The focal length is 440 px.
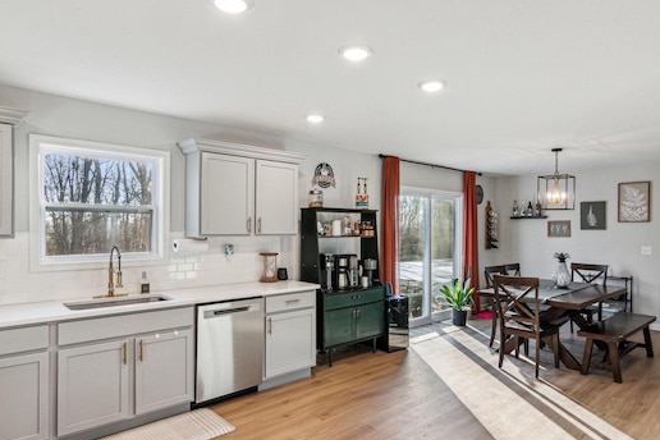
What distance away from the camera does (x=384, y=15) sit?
2088mm

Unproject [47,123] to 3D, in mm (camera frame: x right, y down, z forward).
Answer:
(-2094, -717, 3398)

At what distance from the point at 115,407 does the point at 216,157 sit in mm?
2094

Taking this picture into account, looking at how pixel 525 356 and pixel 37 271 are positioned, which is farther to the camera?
pixel 525 356

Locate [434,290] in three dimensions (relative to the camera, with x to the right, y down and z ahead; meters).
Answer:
(1.61, 1.10, 6.75)

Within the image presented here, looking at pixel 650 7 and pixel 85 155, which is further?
pixel 85 155

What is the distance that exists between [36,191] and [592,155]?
598cm

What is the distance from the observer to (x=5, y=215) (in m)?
2.99

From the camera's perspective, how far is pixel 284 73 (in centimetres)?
288

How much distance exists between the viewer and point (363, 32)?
226cm

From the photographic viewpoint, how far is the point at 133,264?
3.77 meters

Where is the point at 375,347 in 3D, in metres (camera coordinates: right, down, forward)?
(0.53, 1.48, 5.10)

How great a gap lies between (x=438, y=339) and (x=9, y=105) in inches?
197

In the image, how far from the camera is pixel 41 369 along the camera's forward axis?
9.17 feet

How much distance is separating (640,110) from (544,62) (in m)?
1.59

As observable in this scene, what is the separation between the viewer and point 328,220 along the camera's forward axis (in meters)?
5.15

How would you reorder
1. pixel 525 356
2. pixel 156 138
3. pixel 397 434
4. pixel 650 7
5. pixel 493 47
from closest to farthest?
pixel 650 7 → pixel 493 47 → pixel 397 434 → pixel 156 138 → pixel 525 356

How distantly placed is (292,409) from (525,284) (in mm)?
2603

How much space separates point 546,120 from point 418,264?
316cm

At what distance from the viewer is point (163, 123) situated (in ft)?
13.0

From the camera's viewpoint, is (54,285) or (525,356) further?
(525,356)

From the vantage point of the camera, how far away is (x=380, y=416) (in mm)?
3406

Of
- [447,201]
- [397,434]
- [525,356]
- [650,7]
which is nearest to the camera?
[650,7]
